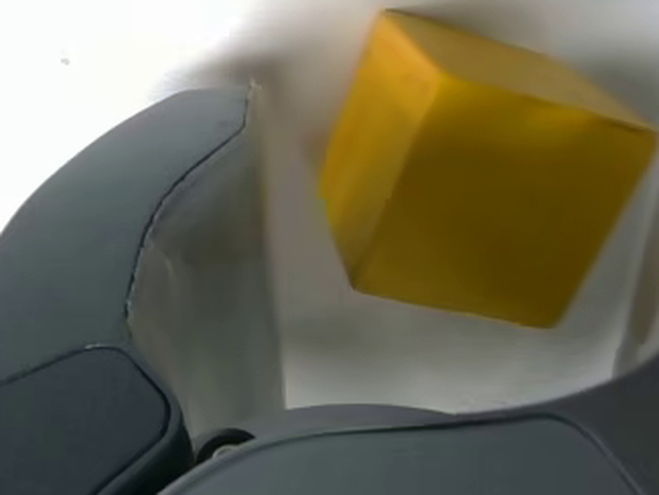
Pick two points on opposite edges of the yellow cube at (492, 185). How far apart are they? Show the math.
Real size ≈ 5.6 cm
Opposite edges: (331, 133), (615, 226)
Size in the image = sqrt((615 - 331)^2 + (226 - 133)^2) = 299 px
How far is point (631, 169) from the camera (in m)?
0.128
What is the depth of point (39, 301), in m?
0.081
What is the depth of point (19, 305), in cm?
8.1
